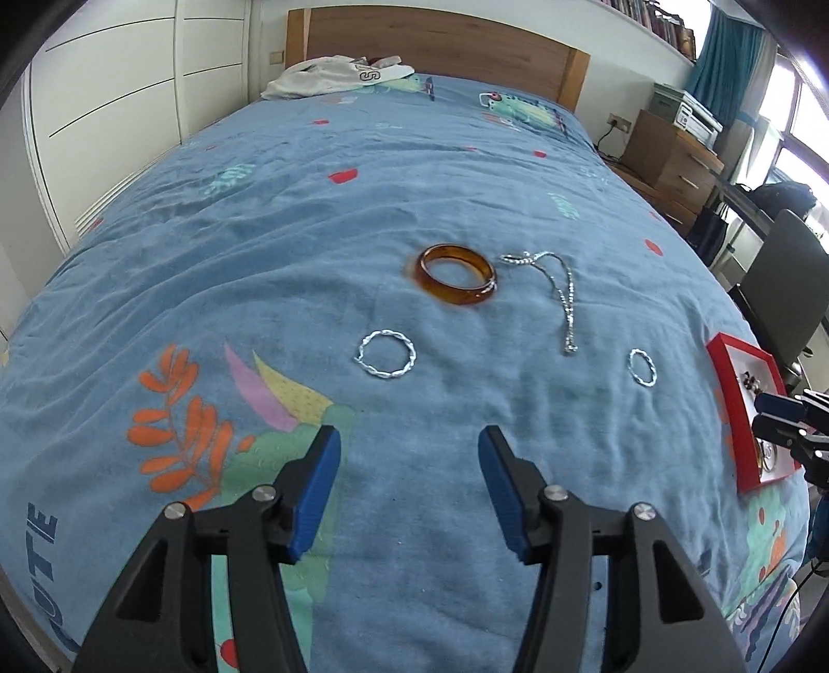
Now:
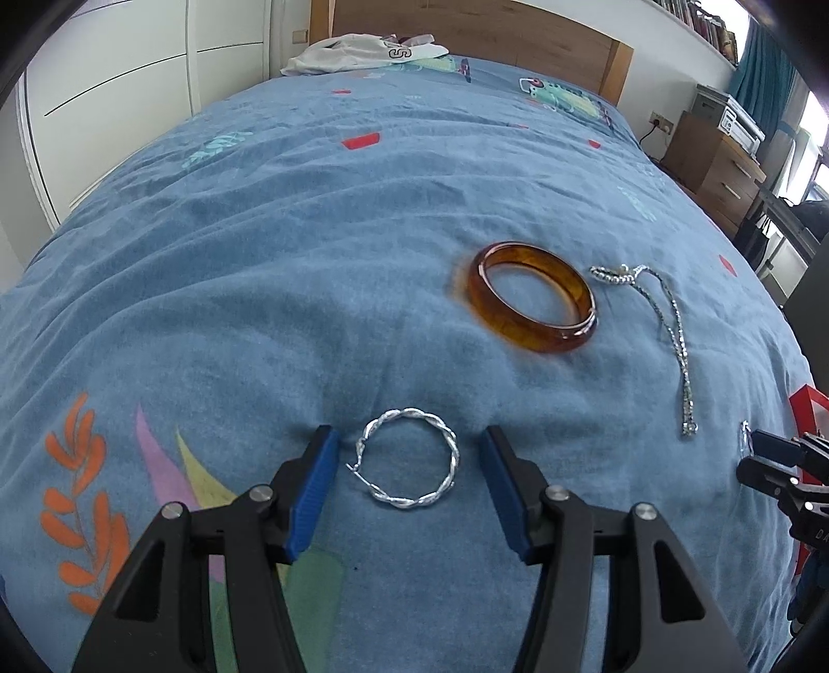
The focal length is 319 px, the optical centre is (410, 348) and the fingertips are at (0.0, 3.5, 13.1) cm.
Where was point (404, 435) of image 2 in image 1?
[384, 343]
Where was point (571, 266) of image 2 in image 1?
[483, 256]
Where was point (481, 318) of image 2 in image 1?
[421, 287]
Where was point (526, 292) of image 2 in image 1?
[451, 272]
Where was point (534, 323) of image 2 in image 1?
[453, 288]
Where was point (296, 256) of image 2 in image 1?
[314, 258]
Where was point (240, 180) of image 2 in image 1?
[262, 207]
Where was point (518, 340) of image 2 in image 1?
[444, 298]
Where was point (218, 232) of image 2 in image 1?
[262, 245]
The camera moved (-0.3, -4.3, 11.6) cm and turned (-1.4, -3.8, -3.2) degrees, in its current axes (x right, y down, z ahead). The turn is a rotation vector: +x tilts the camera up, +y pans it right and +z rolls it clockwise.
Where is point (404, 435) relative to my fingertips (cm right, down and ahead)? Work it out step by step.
In image 1: (384, 343)
Lens distortion: small
Without the rotation = (384, 343) rotated by (1.4, 3.8, 3.2) degrees = (406, 334)
Parallax in y = 334 - 435 = -101 px
Pixels from centre = 334 - 348 = -14 px
Depth = (focal length × move down - pixels from centre × move ahead) / parallax = (319 × (-4.3) - (-14) × 11.6) / (-101) = (-1371.7 - (-162.4)) / (-101) = -1209.3 / (-101) = 12.0 cm
Right of the camera = (x - centre x) × depth / focal length = (404 - 410) × 12.0 / 319 = -0.2 cm
Down from the camera = (y - centre y) × depth / focal length = (435 - 348) × 12.0 / 319 = 3.3 cm
Offset = (right, down, depth) - fingertips = (-0.2, 3.3, 12.0) - (0.0, 3.5, 13.1) = (-0.2, -0.2, -1.1) cm
Between the fingers? yes
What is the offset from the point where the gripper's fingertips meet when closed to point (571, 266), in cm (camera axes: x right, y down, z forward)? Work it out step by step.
In image 1: (483, 256)
Lens distortion: too large to triangulate
Estimated depth ≈ 16.9 cm
Right of the camera ≈ 9.7 cm
Down from the camera ≈ -4.9 cm
Offset = (right, down, depth) - fingertips = (9.7, -4.9, 16.9) - (0.0, 3.5, 13.1) = (9.7, -8.4, 3.8) cm
Between the fingers? no
